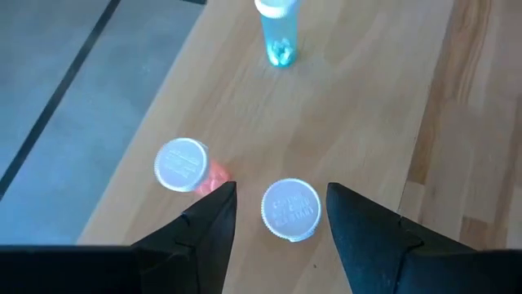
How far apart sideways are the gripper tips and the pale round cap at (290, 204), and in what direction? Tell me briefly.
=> 2 millimetres to the right, more or less.
